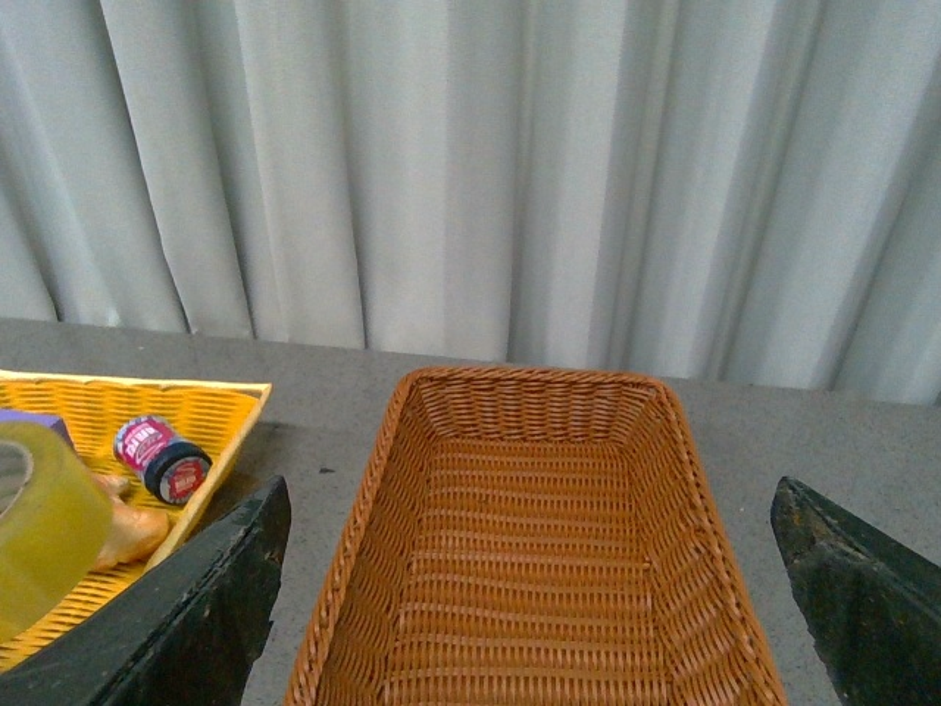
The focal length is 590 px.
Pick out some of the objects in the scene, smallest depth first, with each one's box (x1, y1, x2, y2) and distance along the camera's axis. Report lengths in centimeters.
1. beige plastic figurine: [93, 474, 171, 571]; 40.8 cm
2. brown wicker basket: [285, 368, 785, 705]; 43.9 cm
3. dark red can: [113, 415, 212, 504]; 44.3 cm
4. purple box: [0, 409, 74, 449]; 46.4 cm
5. yellow basket: [0, 371, 271, 672]; 51.9 cm
6. white curtain: [0, 0, 941, 403]; 55.2 cm

